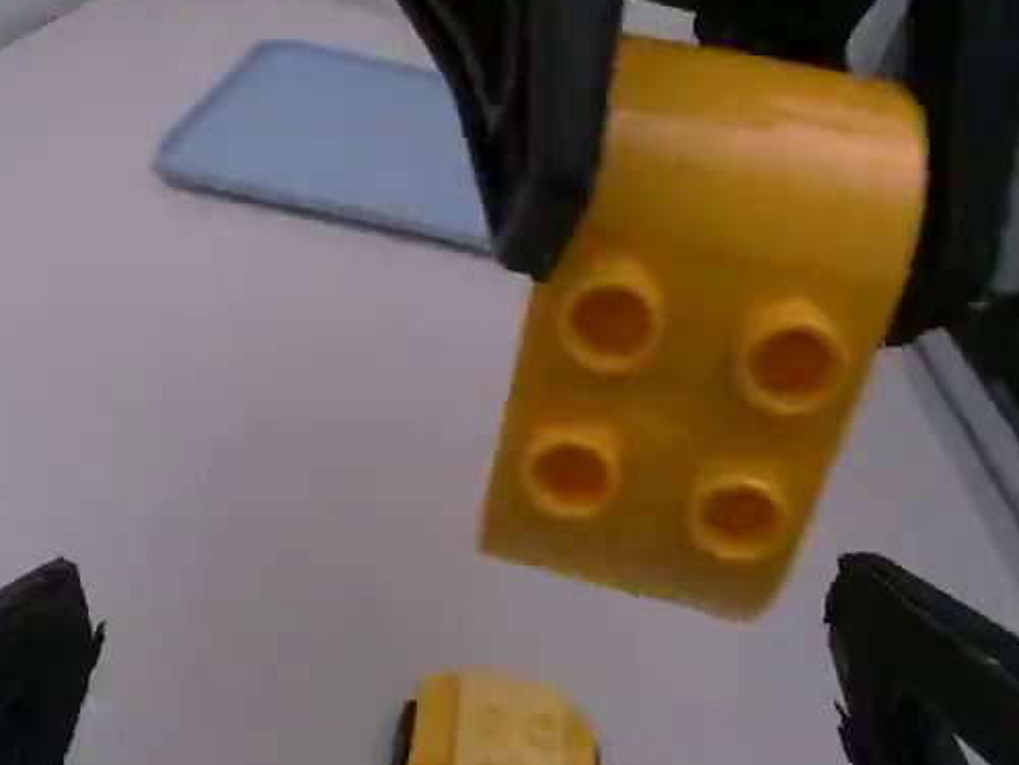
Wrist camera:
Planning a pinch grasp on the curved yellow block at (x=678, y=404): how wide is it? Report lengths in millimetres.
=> I'd estimate 29 mm.
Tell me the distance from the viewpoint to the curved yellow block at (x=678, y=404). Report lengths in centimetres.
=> Depth: 7.1 cm.
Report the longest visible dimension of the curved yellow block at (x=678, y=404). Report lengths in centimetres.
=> That's around 5.3 cm.
